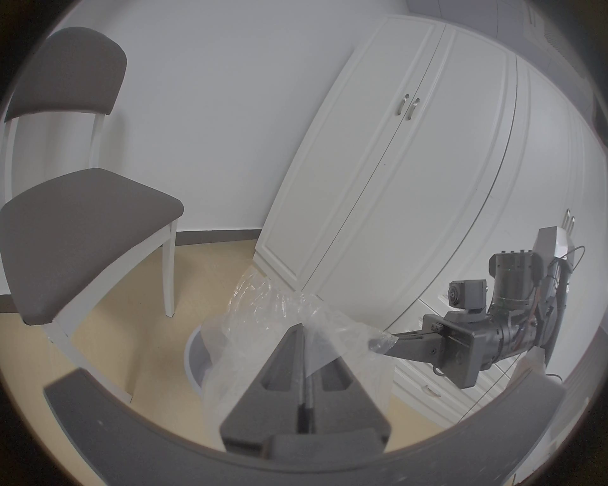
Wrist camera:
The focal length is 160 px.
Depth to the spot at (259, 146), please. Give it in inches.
Close to 31.2in.

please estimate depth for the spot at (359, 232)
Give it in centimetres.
The camera is 62.0cm from the spot at (359, 232).

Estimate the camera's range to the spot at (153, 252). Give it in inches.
25.0in or so.

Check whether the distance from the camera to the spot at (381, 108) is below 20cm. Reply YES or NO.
NO

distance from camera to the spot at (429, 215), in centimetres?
About 47.0cm.

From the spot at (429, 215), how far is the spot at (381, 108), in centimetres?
Looks like 47.0cm.

